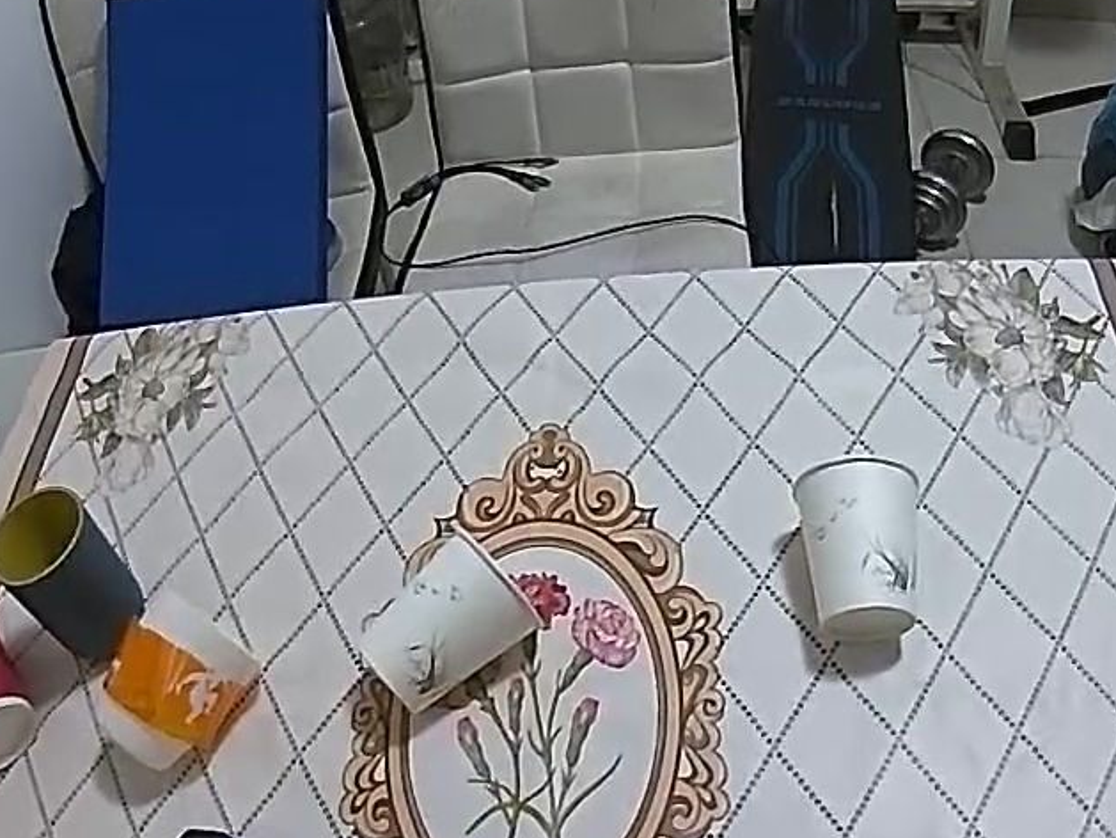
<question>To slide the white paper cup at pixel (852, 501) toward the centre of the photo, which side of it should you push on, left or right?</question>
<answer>right</answer>
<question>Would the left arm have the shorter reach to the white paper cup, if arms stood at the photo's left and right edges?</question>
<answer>no</answer>
